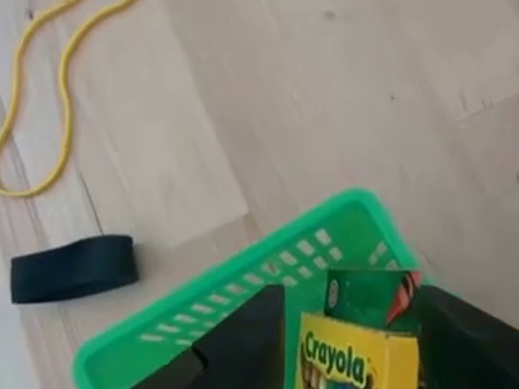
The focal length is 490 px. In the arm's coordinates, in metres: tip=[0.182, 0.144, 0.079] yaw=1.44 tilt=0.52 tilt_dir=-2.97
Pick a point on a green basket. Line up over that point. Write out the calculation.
Green basket: at (344, 235)
Where the gripper would land: (369, 302)
Offset right in the image: about -0.008 m
Offset up in the image: about 0.023 m
Image right, in the arm's axes = (cos(yaw), sin(yaw)) = (cos(1.44), sin(1.44)) = (0.130, 0.991)
Image up, in the arm's axes = (-sin(yaw), cos(yaw)) = (-0.991, 0.130)
Move = offset right * image right + offset up * image up = -0.008 * (0.130, 0.991) + 0.023 * (-0.991, 0.130) = (-0.024, -0.005) m
Target = tip + move = (0.182, 0.144) + (-0.024, -0.005) = (0.158, 0.139) m
Length of the move = sqrt((-0.024)^2 + (-0.005)^2) = 0.025 m
Lined up already (within 0.02 m)? 0.025 >= 0.02, so no
